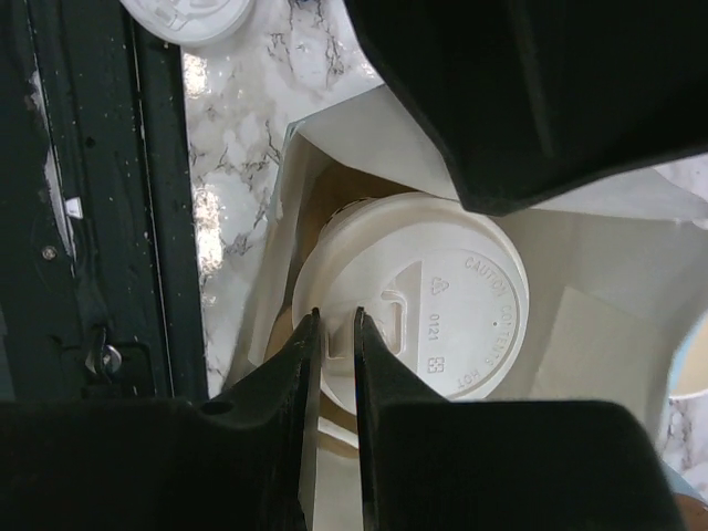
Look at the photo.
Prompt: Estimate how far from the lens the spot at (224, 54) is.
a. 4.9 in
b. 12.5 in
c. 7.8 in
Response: b

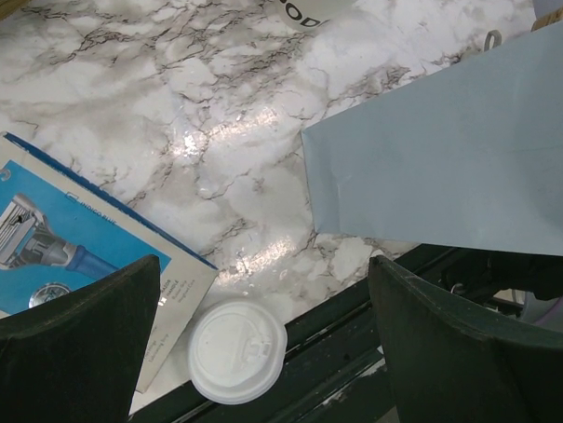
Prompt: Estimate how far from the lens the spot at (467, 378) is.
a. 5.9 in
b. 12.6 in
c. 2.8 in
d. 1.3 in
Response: c

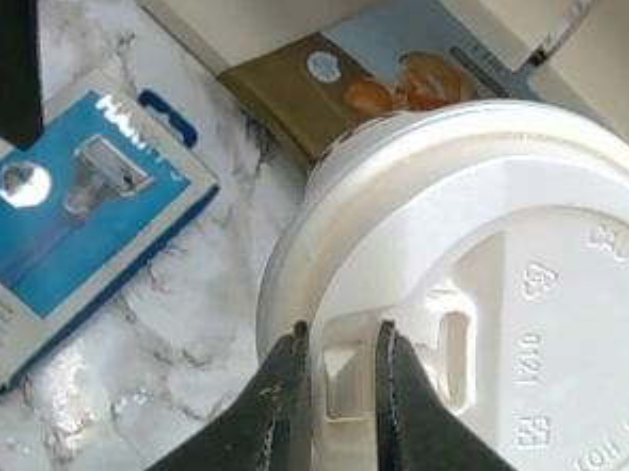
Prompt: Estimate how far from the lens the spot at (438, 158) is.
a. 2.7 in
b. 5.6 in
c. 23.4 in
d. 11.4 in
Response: b

